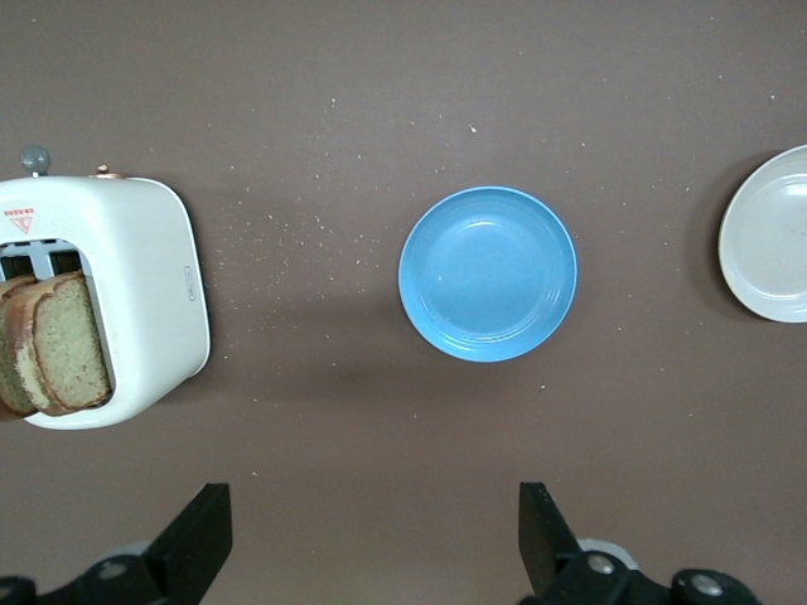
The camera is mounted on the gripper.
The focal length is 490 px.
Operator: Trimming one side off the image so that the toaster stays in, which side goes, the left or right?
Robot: Right.
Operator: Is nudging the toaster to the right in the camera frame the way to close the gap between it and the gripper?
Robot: Yes.
